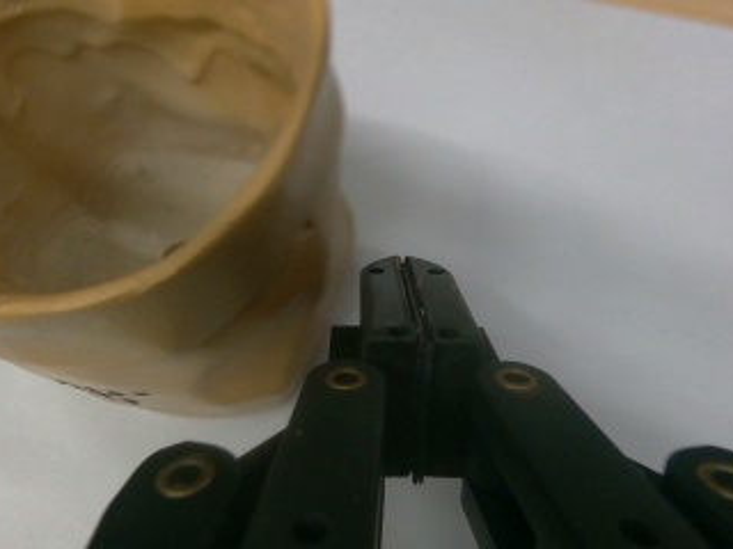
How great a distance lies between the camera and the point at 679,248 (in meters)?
0.133

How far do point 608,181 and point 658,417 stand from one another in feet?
0.212

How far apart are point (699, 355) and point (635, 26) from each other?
11.2 centimetres

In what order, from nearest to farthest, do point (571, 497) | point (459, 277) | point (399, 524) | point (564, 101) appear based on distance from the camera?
1. point (571, 497)
2. point (399, 524)
3. point (459, 277)
4. point (564, 101)

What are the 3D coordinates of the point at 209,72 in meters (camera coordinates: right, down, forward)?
(-0.033, -0.042, 0.103)

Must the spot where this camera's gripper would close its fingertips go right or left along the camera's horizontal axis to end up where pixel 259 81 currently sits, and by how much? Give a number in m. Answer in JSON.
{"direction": "left", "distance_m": 0.027}

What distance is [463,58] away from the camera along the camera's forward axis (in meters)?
0.163

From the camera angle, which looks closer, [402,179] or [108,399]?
[108,399]

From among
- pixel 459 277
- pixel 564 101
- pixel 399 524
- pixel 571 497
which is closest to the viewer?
pixel 571 497

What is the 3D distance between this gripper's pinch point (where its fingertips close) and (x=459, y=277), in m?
0.026

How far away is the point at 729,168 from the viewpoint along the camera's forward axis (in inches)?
5.61

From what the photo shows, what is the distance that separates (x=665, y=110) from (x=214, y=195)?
0.134 m

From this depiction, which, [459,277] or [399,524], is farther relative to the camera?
[459,277]

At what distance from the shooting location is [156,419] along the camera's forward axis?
11.7cm

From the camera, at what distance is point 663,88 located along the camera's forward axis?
0.155m

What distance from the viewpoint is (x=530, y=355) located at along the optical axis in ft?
0.400

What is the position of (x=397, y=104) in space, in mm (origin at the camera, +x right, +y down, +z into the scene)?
(9, -53, 155)

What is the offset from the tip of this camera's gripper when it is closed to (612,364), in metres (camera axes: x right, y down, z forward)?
(0.053, 0.015, 0.008)

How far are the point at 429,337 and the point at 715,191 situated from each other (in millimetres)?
113

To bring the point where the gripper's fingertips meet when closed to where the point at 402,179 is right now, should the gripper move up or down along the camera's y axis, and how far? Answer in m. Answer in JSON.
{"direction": "up", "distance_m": 0.034}

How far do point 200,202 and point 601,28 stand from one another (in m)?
0.144

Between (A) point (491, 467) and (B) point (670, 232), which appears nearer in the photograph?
(A) point (491, 467)

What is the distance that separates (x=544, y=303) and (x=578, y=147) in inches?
2.02

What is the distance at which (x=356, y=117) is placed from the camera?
0.503 ft

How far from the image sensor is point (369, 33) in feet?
0.552

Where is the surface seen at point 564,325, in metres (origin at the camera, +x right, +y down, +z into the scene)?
(0.049, 0.013, 0.124)

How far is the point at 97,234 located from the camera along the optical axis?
109 millimetres
